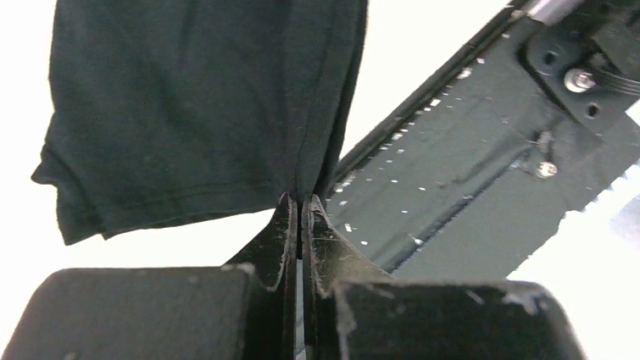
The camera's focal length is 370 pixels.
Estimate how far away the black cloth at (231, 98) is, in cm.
21.3
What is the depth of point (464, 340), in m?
0.030
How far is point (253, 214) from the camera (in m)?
0.223
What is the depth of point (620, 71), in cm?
20.1
